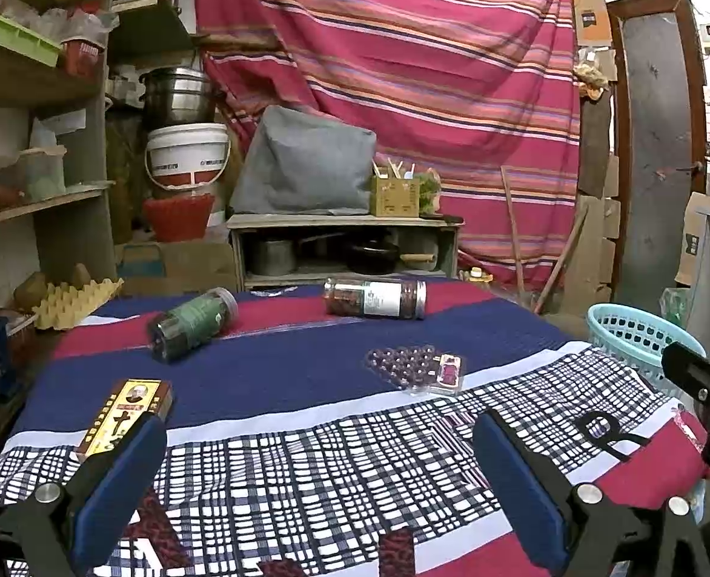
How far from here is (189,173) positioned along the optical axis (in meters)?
1.130

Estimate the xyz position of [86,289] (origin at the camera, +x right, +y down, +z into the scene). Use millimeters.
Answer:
(-704, -8, 808)

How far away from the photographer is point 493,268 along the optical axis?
1.757m

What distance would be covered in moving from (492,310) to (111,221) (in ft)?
3.273

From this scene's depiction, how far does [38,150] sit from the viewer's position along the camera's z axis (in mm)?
530

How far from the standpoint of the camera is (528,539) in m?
0.068

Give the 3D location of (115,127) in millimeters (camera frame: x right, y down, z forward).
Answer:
(-800, -572, 1008)

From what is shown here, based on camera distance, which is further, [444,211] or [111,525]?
[444,211]

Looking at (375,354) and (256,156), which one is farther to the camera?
(256,156)

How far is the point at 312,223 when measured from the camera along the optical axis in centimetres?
112.8

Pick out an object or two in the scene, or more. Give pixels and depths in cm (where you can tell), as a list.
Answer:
- green jar (192,333): 42.3 cm
- patterned tablecloth (318,471): 26.6 cm
- yellow box (127,417)
- clear blister pack (416,369)
- brown jar (374,298): 53.8 cm

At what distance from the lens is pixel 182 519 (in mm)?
202

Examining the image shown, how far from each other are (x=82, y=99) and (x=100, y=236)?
401mm

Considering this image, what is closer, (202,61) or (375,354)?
(375,354)

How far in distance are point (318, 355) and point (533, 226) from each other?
170.2 cm

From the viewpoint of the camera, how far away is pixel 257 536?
20.1cm

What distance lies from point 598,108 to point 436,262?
4.821 feet

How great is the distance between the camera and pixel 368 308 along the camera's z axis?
543 millimetres
